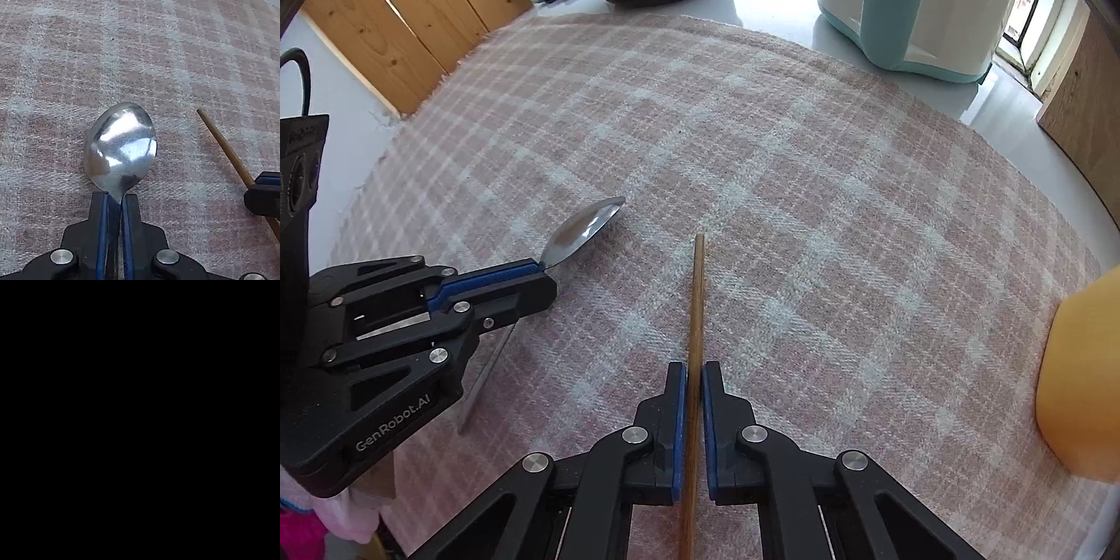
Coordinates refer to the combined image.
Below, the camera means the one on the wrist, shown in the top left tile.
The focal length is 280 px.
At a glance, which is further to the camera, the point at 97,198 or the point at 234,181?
the point at 234,181

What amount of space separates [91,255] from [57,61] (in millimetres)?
117

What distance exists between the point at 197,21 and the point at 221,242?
0.559 feet

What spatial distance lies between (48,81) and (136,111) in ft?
0.17

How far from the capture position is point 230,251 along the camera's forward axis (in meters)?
0.14

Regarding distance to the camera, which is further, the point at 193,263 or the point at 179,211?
the point at 179,211

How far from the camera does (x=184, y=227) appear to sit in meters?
0.14

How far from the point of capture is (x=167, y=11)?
210 millimetres

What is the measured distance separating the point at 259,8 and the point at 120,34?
0.19 metres

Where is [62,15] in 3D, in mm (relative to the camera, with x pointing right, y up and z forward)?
(-51, 85, 173)

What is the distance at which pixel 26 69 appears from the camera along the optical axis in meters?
0.15

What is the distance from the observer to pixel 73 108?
0.15 m

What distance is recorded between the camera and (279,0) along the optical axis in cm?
31.7

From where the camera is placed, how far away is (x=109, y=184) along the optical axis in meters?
0.13

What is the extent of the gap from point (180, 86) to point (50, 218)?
113 millimetres

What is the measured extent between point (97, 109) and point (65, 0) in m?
0.09

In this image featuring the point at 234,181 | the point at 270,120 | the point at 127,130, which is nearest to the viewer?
the point at 127,130

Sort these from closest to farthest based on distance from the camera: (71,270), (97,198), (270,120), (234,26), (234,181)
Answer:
(71,270) → (97,198) → (234,181) → (270,120) → (234,26)

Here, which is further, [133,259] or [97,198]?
[97,198]

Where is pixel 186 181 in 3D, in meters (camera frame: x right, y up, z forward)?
(0.026, -0.023, 0.151)

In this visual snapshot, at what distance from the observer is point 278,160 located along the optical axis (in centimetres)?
18.2

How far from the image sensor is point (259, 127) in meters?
0.19

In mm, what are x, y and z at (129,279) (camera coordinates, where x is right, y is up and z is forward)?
(-2, -40, 75)
